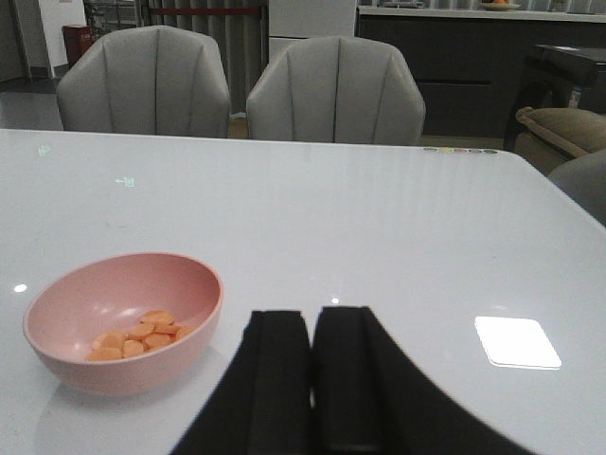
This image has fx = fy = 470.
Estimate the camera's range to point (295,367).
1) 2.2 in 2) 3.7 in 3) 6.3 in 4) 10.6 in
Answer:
2) 3.7 in
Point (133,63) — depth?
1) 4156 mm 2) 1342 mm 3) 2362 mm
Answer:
2) 1342 mm
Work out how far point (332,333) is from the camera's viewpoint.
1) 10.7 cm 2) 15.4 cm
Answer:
1) 10.7 cm
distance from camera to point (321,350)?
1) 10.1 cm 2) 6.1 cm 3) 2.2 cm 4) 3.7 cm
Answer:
1) 10.1 cm
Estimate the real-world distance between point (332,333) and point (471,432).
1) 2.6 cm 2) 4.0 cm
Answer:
2) 4.0 cm
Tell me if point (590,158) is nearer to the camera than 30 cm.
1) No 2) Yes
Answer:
1) No
